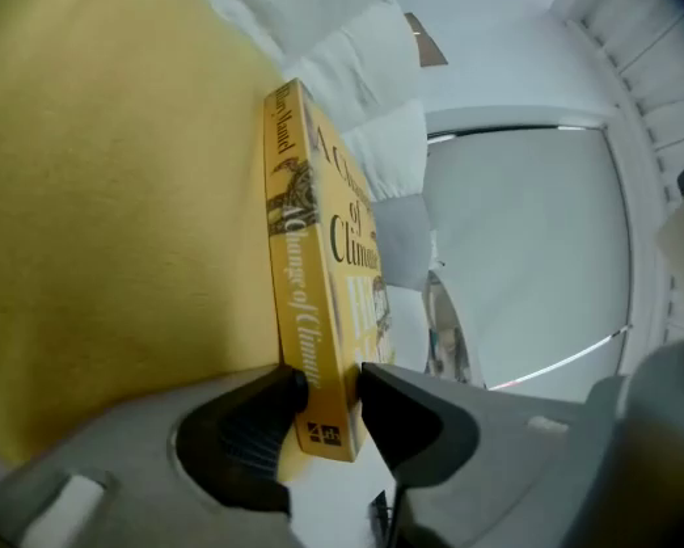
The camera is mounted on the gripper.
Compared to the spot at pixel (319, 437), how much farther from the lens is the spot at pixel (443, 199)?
0.993 m
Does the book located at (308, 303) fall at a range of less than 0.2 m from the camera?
yep
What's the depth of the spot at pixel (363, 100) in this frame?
0.277 m
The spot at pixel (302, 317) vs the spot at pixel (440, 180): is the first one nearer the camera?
yep
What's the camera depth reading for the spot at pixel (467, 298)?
1.084 m
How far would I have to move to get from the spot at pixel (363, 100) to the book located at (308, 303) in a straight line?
0.371 m
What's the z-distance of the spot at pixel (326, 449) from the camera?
0.089 m
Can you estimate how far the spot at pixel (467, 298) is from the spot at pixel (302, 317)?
1.262 m
